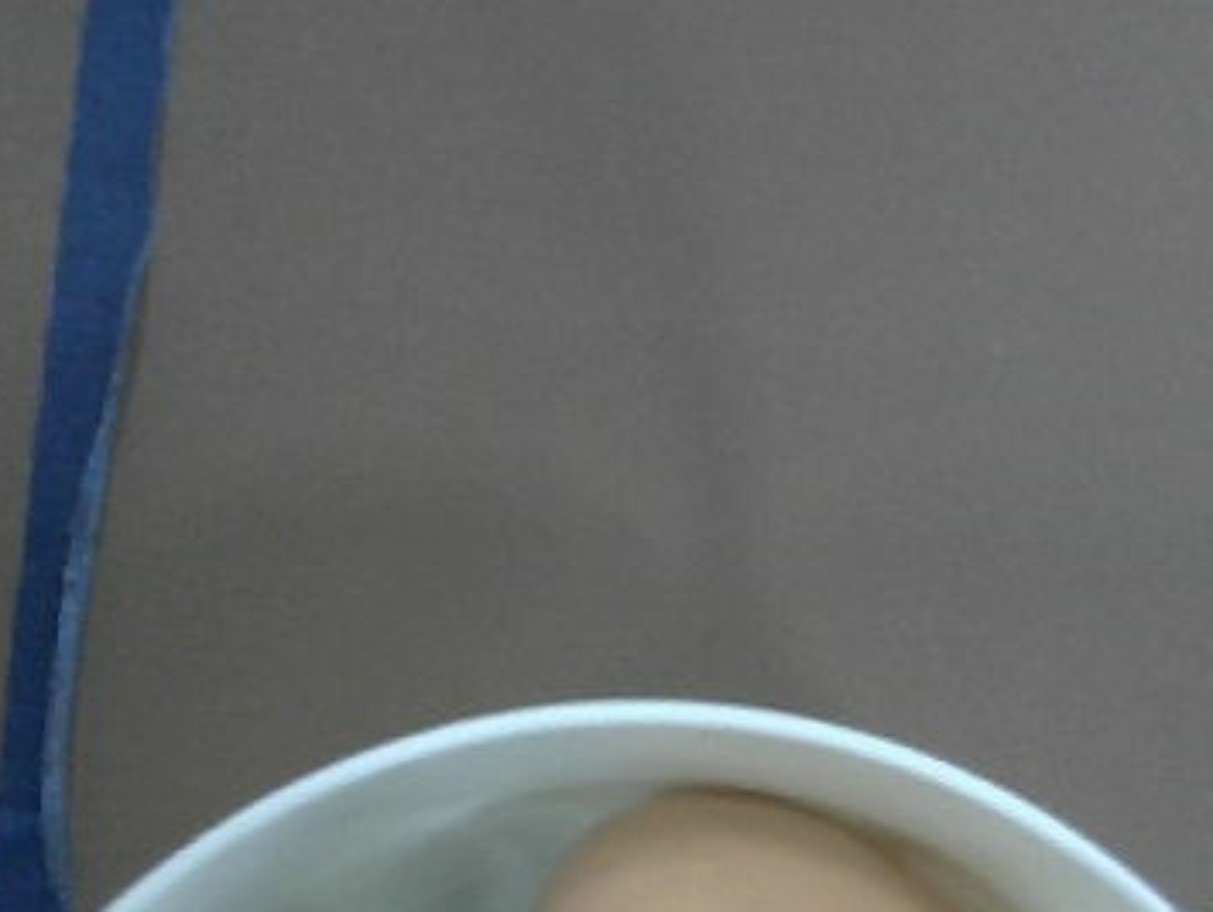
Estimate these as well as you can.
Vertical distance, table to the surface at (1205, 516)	0 mm
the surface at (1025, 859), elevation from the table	32 mm
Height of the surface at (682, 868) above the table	30 mm
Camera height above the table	172 mm
